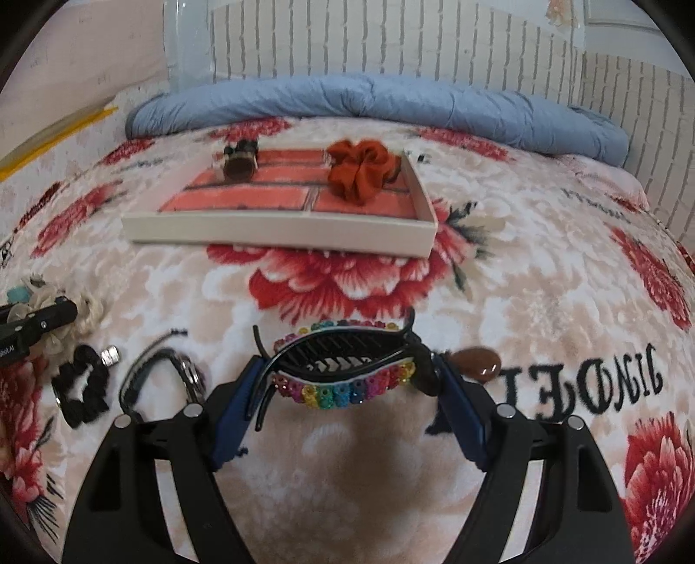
> distance from camera to the spot at (388,270)?
Measured from the camera, the spot at (388,270) is 22.1 centimeters away.
> I want to know how far the spot at (445,290) is from the camera.
The image puts the spot at (445,290) at a depth of 20.6 centimeters.
> i need the depth for the spot at (421,207)
The spot at (421,207) appears at a camera distance of 25.6 centimeters.
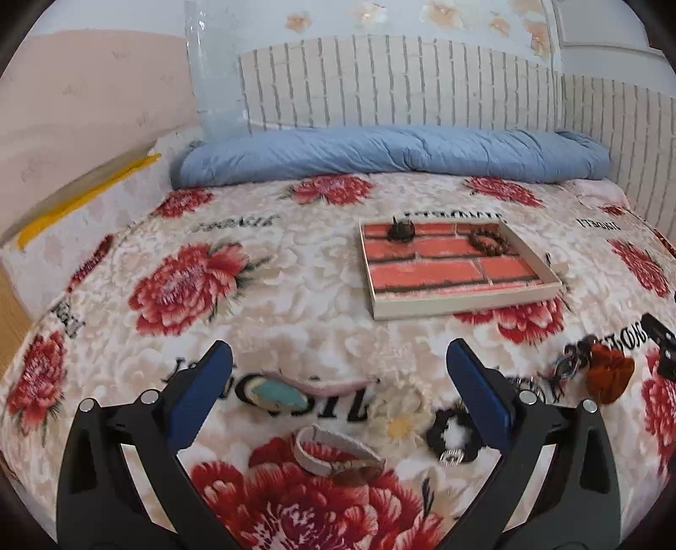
> distance from camera to the spot at (276,90)?
Measured from the camera, the spot at (276,90) is 104.5 centimeters away.
> I want to know how far the spot at (207,199) is from the camera.
The image puts the spot at (207,199) at a depth of 85.8 centimeters.
> i need the depth for the spot at (315,97)
The spot at (315,97) appears at a camera distance of 107.0 centimeters.
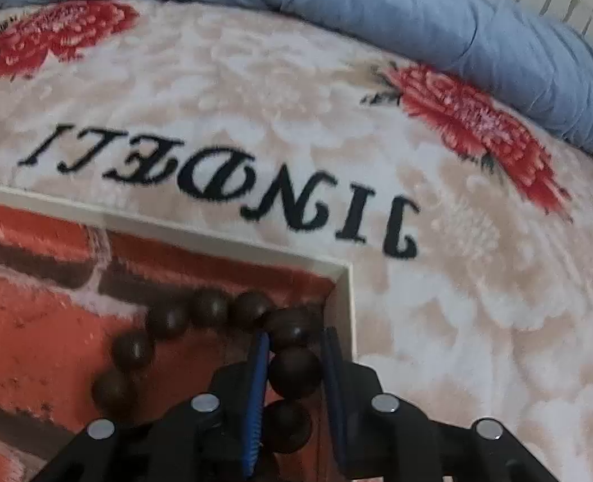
> distance from camera to the spot at (495,105)?
Measured from the camera, the spot at (495,105) is 43.1 centimeters away.
> I want to know how far the spot at (545,257) is from the camera.
The image puts the spot at (545,257) at a depth of 23.8 centimeters.
> i need the depth for the spot at (227,402)
The spot at (227,402) appears at a camera distance of 7.6 centimeters.
